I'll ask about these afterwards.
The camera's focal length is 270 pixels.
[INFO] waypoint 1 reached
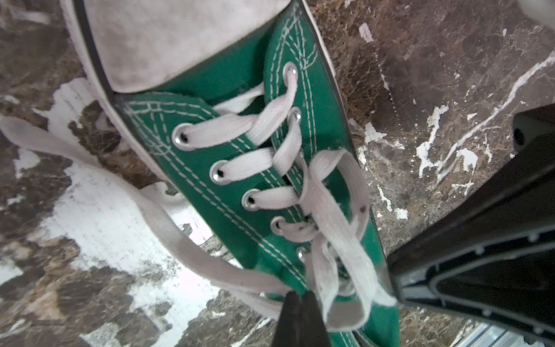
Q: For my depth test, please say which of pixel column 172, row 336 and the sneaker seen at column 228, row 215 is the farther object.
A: pixel column 172, row 336
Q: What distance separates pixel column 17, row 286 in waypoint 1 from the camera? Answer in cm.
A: 13.3
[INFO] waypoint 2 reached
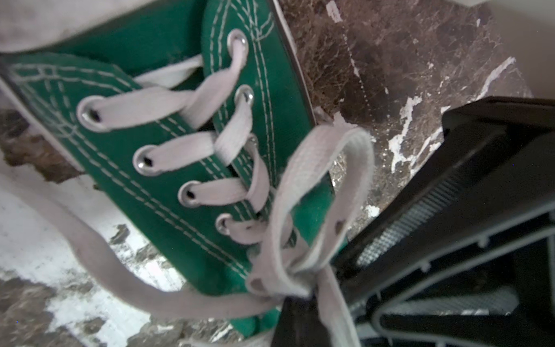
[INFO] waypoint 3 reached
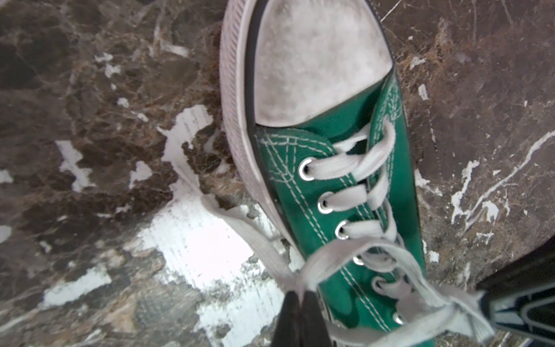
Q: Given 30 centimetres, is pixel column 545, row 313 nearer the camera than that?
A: yes
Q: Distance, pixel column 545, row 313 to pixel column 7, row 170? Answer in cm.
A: 22.9
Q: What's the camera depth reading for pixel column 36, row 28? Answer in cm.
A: 10.2
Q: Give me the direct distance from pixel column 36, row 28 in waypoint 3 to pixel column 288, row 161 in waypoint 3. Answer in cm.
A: 10.2
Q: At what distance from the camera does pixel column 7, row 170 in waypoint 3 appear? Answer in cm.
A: 11.0
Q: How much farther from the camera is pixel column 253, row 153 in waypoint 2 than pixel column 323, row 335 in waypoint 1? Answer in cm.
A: 2.5
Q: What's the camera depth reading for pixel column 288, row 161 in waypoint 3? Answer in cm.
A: 10.6
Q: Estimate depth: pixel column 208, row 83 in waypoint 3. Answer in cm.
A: 12.6
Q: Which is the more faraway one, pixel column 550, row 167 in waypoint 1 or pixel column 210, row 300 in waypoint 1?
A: pixel column 210, row 300 in waypoint 1
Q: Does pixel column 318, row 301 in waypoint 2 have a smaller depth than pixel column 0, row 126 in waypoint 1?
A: yes
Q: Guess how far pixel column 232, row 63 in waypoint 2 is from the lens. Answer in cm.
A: 8.5
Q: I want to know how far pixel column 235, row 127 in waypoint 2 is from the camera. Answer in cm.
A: 9.0
